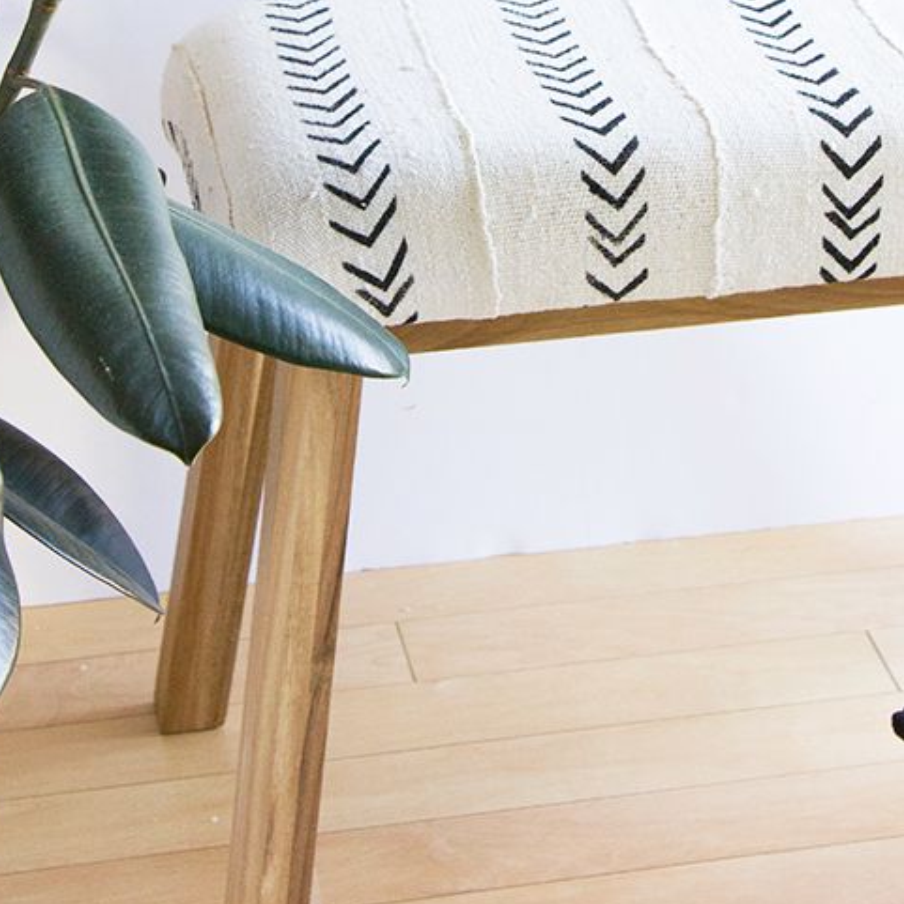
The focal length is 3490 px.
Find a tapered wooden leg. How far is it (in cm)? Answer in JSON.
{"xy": [215, 551], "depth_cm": 215.7}
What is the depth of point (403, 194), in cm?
183.3
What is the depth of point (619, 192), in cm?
185.8
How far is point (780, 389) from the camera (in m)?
2.465
